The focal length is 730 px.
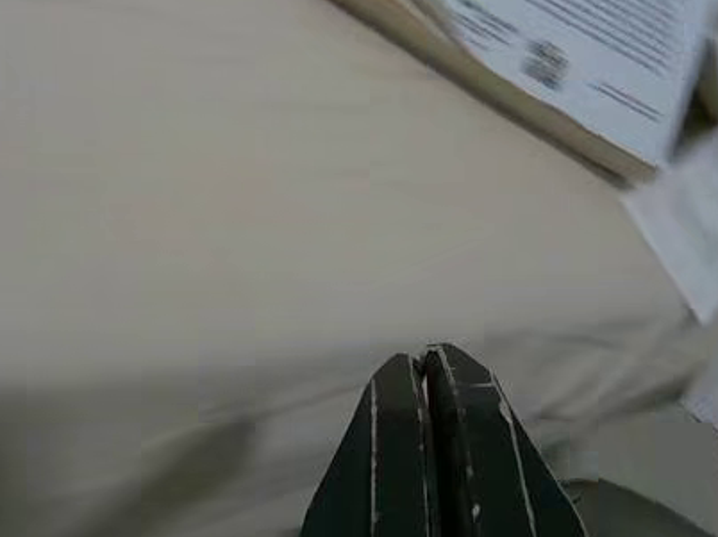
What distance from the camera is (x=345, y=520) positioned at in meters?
0.073

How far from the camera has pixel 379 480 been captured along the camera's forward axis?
77 mm

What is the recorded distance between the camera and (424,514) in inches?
2.88

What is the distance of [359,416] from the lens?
85mm

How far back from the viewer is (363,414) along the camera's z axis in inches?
3.35
